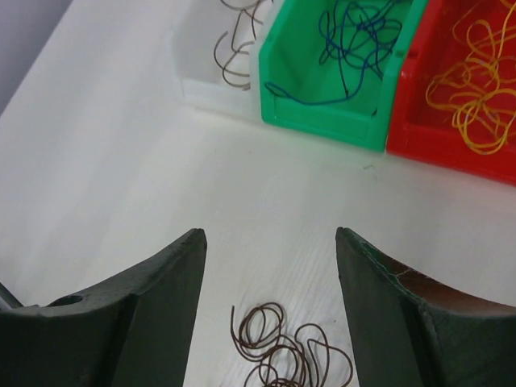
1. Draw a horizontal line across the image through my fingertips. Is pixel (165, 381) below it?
yes
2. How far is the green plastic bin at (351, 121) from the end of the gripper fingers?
0.171 m
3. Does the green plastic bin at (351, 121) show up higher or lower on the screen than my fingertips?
higher
